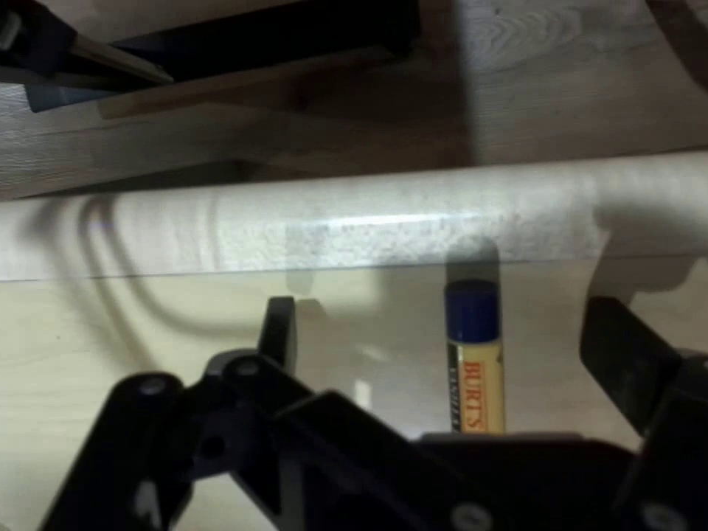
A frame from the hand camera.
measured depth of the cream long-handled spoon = Not in frame
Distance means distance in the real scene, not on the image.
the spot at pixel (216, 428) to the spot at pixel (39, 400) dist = 129 millimetres
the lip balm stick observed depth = 163 millimetres
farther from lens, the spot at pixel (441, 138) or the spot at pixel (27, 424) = The spot at pixel (441, 138)
